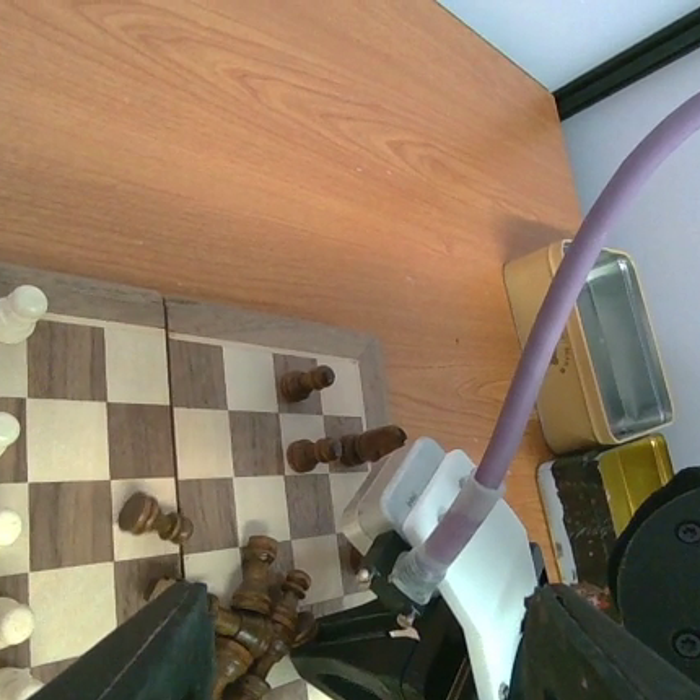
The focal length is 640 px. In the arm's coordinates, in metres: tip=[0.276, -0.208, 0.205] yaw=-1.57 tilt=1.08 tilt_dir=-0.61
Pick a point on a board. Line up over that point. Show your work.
Board: at (135, 391)
Where the gripper would land: (19, 634)
Gap right in the picture ≈ 0.036 m
Gap up in the picture ≈ 0.095 m
Picture right, in the arm's axes = (cos(yaw), sin(yaw)) = (cos(-1.57), sin(-1.57)) = (0.001, -1.000)
Picture up, in the arm's axes = (-sin(yaw), cos(yaw)) = (1.000, 0.001)
Move = gap right × picture right + gap up × picture up = 0.036 × (0.001, -1.000) + 0.095 × (1.000, 0.001) = (0.095, -0.036) m
Target = tip + move = (0.276, -0.208) + (0.095, -0.036) = (0.371, -0.244) m
Distance to move = √(0.095² + (-0.036)²) = 0.102 m
Lined up to begin with (within 0.02 m)? 0.102 ≥ 0.02, so no
